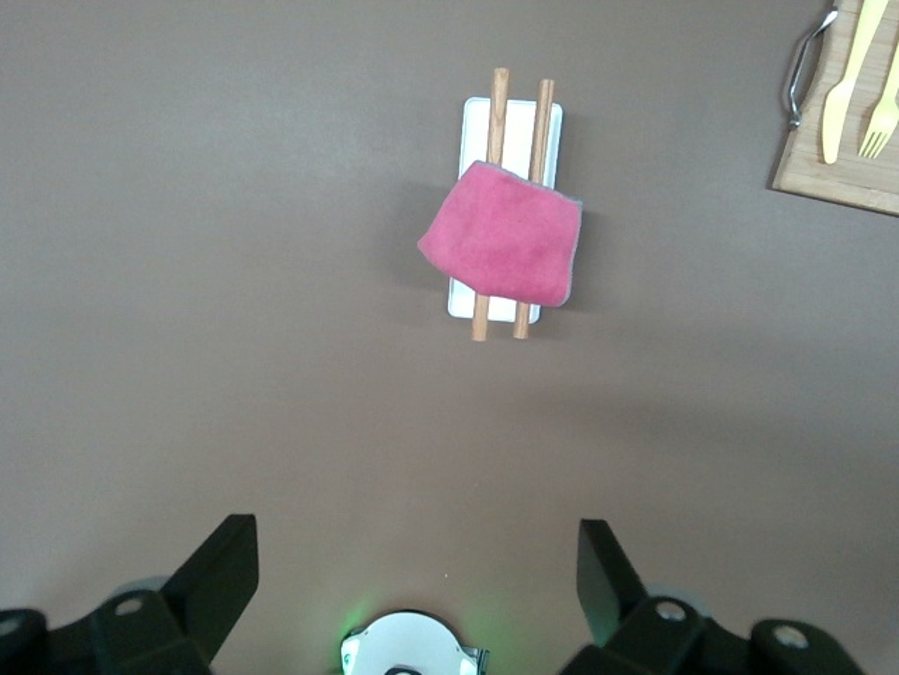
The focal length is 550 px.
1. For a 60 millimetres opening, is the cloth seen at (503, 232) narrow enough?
Nope.
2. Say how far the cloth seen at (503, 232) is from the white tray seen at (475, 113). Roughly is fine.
175 millimetres.
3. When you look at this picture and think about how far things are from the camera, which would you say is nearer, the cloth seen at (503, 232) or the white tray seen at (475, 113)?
The cloth.
